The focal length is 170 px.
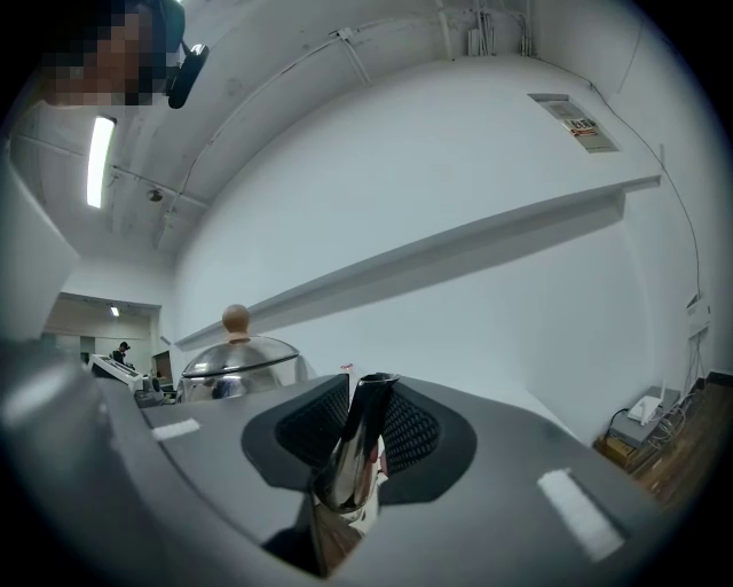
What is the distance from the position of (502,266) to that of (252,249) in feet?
4.452

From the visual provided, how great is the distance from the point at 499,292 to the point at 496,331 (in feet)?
0.521

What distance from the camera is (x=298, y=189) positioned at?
0.880 metres

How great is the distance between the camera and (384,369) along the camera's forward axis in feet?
2.480

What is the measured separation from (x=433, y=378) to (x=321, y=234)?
2.672ft

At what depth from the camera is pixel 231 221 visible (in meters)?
1.176

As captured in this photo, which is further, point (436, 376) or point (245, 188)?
point (245, 188)

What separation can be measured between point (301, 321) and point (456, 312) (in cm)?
80.9

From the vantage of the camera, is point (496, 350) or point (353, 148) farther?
point (353, 148)

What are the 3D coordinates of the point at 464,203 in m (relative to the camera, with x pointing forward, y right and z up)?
(0.542, 0.356, 0.325)

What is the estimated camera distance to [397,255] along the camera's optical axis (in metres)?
0.691

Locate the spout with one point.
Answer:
(368, 407)

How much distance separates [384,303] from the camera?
0.789 meters

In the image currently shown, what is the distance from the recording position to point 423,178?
611mm

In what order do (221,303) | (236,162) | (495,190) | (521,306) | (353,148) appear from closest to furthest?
(495,190) → (521,306) → (353,148) → (221,303) → (236,162)

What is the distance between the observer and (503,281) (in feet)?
1.974

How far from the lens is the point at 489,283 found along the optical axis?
62.4 centimetres

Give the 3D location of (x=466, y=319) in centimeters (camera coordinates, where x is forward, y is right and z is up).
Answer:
(64.8, 40.9, -10.9)
